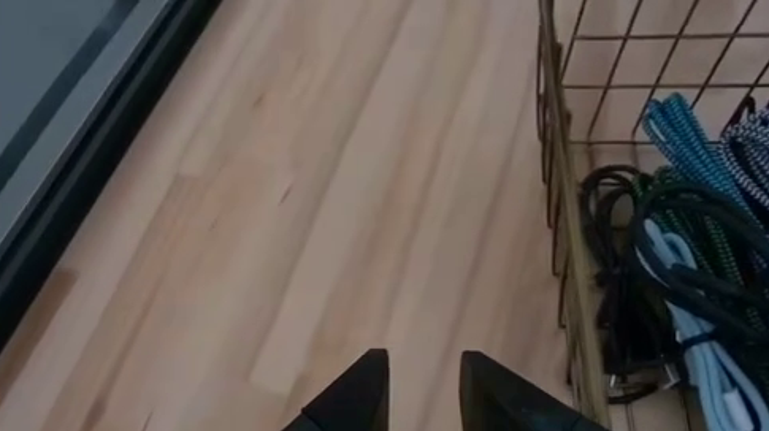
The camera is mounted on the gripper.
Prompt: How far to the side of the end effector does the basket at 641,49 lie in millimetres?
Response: Right: 154 millimetres.

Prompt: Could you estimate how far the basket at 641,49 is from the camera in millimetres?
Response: 329 millimetres.

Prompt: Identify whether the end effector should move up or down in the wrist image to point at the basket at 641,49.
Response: Up.

